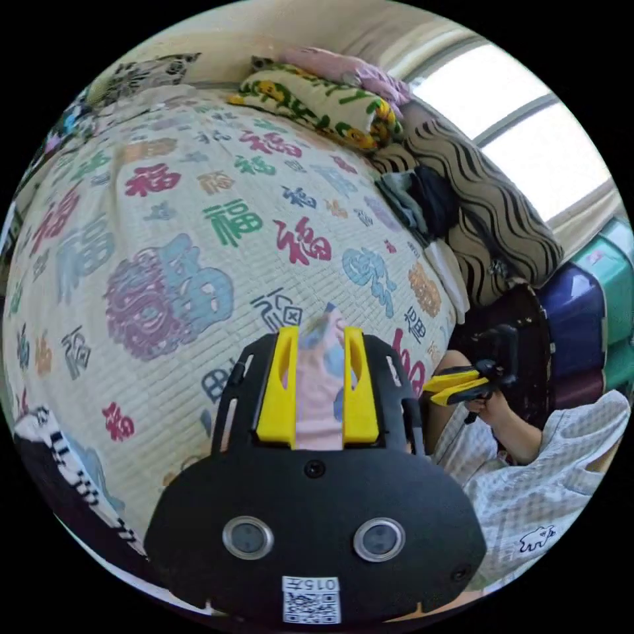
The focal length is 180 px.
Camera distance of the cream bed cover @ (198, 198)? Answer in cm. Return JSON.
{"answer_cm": 24.8}

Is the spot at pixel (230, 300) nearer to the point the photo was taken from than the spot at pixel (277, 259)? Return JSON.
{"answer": true}

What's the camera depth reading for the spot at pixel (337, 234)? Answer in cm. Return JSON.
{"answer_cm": 38.0}

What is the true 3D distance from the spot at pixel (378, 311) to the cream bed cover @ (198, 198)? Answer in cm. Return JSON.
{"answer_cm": 41.6}

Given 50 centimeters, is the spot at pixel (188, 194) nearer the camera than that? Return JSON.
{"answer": true}

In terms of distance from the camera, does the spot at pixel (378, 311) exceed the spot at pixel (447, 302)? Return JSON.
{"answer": false}

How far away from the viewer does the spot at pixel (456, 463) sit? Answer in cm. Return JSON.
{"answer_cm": 28.6}

